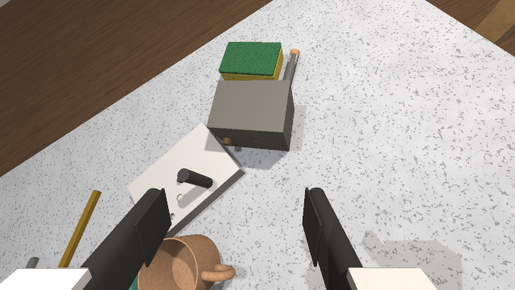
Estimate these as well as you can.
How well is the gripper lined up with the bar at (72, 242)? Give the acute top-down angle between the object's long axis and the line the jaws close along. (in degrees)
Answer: About 75 deg.
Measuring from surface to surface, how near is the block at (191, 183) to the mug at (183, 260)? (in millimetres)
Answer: About 15 mm.
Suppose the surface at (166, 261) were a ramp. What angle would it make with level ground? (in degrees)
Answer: About 89 deg.
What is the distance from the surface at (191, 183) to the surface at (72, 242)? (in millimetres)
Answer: About 291 mm.
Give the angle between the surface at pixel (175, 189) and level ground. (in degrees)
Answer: About 1 deg.
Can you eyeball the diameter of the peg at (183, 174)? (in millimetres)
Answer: About 17 mm.
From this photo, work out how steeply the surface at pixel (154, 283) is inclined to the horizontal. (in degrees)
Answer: About 90 deg.
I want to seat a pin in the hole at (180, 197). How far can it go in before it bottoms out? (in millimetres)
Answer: About 3 mm.
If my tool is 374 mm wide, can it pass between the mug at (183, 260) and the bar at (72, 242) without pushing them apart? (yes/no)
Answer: No.
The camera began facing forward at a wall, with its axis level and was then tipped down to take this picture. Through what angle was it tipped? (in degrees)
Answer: About 66 deg.
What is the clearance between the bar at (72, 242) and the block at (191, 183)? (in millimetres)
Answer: About 89 mm.
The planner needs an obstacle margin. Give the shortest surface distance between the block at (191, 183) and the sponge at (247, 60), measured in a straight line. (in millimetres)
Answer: About 97 mm.
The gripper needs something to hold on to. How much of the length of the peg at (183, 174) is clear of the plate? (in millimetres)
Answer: About 66 mm.
